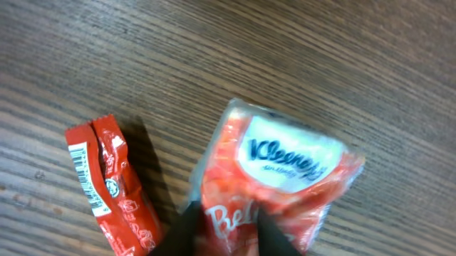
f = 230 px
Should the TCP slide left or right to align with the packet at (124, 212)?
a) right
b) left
b
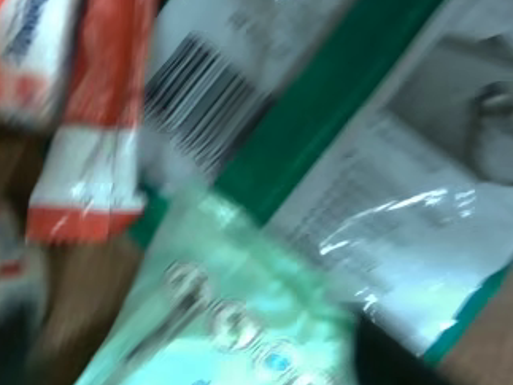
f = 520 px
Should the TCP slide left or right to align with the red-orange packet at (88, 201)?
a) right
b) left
b
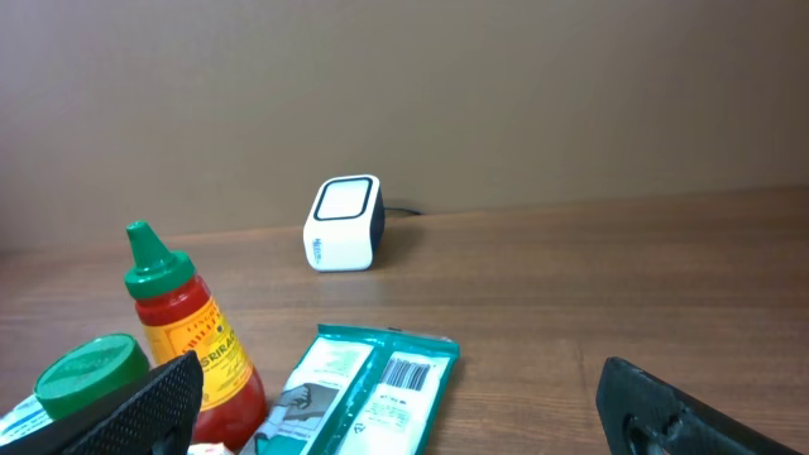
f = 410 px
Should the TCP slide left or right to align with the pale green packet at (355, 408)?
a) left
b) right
a
